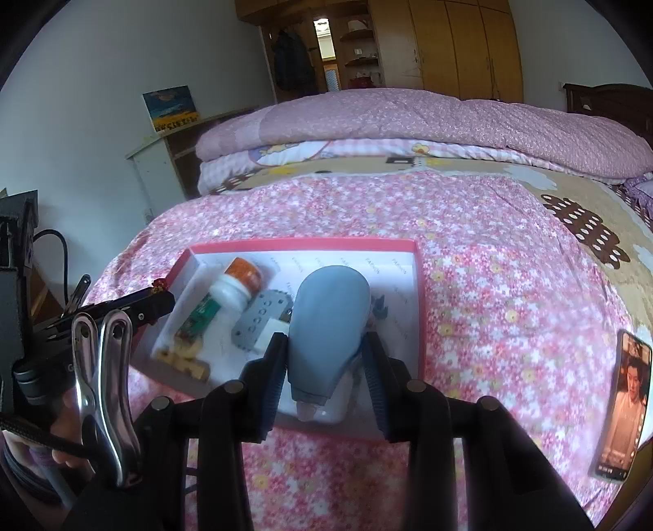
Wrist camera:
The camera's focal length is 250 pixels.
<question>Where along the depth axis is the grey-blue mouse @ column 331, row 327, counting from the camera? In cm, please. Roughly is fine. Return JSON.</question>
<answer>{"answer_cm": 12}</answer>
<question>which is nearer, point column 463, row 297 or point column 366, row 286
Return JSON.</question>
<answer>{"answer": "point column 366, row 286"}</answer>
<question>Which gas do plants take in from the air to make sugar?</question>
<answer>Carbon dioxide</answer>
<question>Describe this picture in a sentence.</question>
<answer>A gripper holds a smooth grey-blue object above a pink-rimmed tray of small items on a bed with pink floral bedding, with wooden wardrobes in the background.</answer>
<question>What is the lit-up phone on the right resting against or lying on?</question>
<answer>It is on the pink floral bedding.</answer>
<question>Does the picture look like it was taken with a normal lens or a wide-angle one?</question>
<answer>A wide-angle lens</answer>
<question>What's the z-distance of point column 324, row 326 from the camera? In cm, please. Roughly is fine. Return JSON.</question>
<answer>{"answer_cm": 12}</answer>
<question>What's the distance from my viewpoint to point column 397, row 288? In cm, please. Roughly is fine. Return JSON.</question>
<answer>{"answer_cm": 23}</answer>
